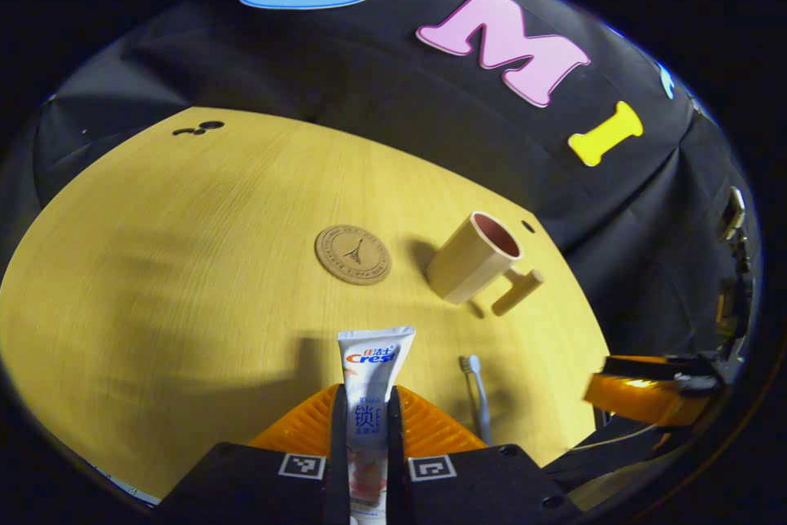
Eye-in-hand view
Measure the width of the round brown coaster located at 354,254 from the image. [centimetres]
approx. 9.2cm
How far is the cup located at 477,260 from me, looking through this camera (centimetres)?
approx. 25.2cm
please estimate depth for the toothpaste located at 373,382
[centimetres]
approx. 12.9cm
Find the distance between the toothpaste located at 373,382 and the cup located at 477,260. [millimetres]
approx. 184mm
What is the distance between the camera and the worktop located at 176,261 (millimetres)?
approx. 189mm
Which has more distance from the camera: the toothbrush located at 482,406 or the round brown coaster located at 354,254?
the round brown coaster
